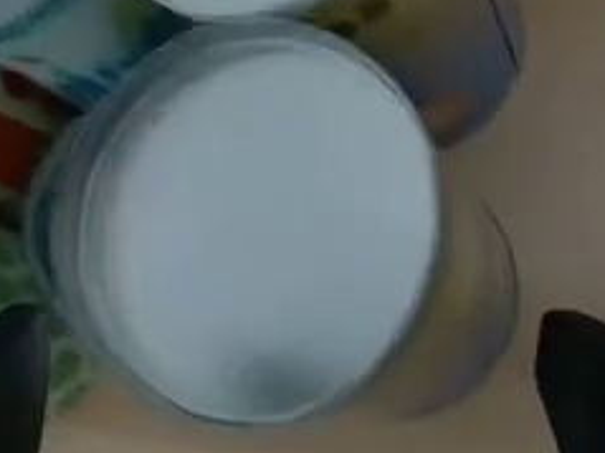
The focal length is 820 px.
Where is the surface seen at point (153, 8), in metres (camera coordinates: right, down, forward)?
(-0.033, -0.048, 0.176)

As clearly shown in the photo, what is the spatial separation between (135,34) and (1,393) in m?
0.11

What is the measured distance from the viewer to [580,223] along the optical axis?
206 mm

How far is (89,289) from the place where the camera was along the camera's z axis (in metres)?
0.14

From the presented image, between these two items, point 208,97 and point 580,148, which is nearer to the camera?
point 208,97

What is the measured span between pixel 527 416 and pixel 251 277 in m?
0.10

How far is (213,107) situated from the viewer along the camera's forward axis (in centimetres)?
13.2

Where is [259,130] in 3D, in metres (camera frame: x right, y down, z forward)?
(-0.007, -0.015, 0.129)

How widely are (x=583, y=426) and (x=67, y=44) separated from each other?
0.13 metres

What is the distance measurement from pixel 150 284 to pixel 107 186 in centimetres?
1.9

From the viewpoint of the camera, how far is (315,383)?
0.12 meters

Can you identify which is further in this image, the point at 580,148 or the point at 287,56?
the point at 580,148

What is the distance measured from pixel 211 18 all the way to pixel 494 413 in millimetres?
122

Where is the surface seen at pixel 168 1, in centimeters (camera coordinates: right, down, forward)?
(-2.4, -4.0, 14.2)

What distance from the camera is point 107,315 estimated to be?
0.13 m

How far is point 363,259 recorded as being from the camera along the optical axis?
0.12 meters

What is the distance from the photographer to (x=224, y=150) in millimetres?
130

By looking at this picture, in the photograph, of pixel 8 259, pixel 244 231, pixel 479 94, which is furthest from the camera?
pixel 8 259

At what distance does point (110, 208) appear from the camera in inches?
5.37

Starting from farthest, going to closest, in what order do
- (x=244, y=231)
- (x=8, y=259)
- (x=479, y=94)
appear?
(x=8, y=259), (x=479, y=94), (x=244, y=231)

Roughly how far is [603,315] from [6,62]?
0.503 feet

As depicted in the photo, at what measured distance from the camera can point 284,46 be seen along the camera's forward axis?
0.13 meters

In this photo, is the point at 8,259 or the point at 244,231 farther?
the point at 8,259
